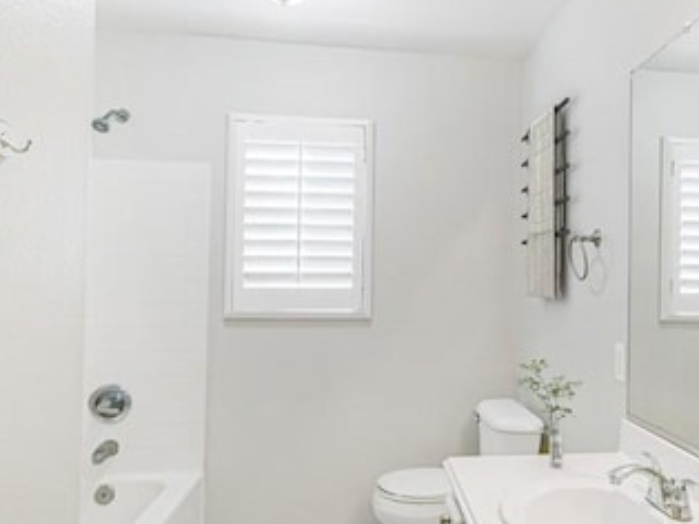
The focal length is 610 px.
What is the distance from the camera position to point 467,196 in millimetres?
3135

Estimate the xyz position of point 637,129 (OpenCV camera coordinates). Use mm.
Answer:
(862, -394, 1698)

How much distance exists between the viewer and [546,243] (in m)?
2.44

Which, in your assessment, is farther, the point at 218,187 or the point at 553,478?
the point at 218,187

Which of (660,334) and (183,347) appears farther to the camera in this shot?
(183,347)

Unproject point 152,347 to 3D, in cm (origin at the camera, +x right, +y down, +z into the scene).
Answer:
(-89, 41, 308)

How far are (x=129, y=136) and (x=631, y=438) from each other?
8.54 feet

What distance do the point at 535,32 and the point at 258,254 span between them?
67.1 inches

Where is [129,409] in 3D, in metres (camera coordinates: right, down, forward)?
(-0.98, 0.69, 3.04)

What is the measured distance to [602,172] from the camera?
6.51ft

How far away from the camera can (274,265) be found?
312 centimetres

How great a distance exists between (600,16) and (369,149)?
1.35m

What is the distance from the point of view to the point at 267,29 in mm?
3019

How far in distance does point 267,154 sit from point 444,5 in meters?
1.12

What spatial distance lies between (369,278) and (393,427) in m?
0.76

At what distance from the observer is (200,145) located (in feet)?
10.3

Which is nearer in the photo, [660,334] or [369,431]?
[660,334]

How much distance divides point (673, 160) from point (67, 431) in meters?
1.62

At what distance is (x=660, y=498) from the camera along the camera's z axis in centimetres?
131

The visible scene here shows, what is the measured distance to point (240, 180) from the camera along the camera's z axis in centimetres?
312

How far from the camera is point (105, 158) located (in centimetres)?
313
